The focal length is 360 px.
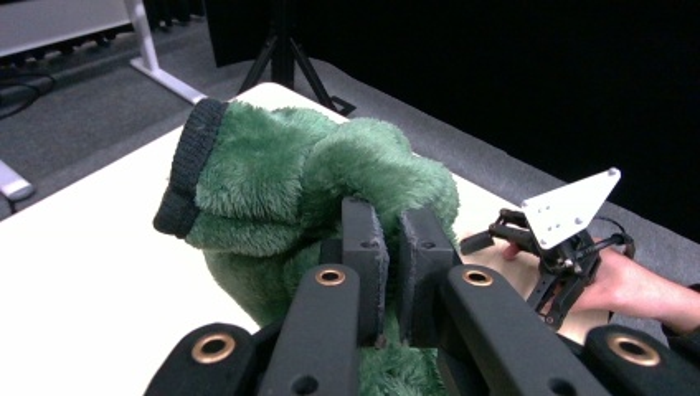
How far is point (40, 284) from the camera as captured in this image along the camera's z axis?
33.9 centimetres

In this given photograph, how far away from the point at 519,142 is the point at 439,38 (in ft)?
1.63

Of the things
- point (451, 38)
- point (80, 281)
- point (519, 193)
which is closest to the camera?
point (80, 281)

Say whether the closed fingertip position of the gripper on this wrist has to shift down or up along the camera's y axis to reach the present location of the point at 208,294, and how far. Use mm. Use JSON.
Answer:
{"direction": "down", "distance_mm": 89}

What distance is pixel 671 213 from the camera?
1.17 meters

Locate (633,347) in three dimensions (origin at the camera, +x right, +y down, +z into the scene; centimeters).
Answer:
(4.4, 2.3, 5.5)

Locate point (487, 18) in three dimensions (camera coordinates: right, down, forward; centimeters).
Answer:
(46.1, -60.1, 119.3)

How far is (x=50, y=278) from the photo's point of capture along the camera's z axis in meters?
0.34

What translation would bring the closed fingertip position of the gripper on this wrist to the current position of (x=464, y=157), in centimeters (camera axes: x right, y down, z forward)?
(48.9, -18.5, 144.6)

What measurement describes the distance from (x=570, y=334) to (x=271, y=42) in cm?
154.2

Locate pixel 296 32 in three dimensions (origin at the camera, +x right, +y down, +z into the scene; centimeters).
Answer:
(-23.7, -73.2, 157.2)

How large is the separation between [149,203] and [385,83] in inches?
53.84

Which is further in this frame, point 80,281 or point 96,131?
point 96,131

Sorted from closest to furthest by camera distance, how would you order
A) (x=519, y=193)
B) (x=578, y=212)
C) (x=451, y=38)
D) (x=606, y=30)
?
(x=578, y=212) < (x=606, y=30) < (x=451, y=38) < (x=519, y=193)

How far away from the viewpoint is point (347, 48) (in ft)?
5.35

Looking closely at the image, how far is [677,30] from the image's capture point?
2.980ft

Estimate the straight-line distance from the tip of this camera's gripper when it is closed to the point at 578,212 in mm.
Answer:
264

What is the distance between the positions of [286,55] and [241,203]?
1.64 meters

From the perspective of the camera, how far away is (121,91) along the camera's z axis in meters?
1.61

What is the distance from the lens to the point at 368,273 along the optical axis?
0.262ft

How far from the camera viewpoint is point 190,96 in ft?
5.29

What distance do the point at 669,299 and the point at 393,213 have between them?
394mm

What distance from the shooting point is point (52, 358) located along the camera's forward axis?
0.30 metres

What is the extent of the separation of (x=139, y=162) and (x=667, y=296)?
60.8cm

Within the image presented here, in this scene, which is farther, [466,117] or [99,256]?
[466,117]

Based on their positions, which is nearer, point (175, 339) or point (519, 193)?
point (175, 339)

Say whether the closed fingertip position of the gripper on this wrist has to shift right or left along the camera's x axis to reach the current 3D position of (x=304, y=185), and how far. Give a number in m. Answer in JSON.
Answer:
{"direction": "left", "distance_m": 0.023}
